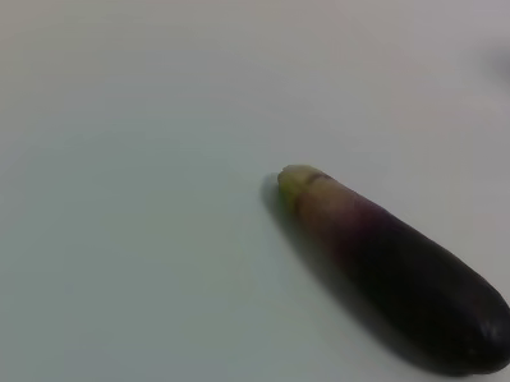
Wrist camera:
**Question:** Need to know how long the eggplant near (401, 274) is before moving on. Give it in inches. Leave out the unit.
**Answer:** 6.0

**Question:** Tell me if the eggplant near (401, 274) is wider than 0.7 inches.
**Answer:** Yes

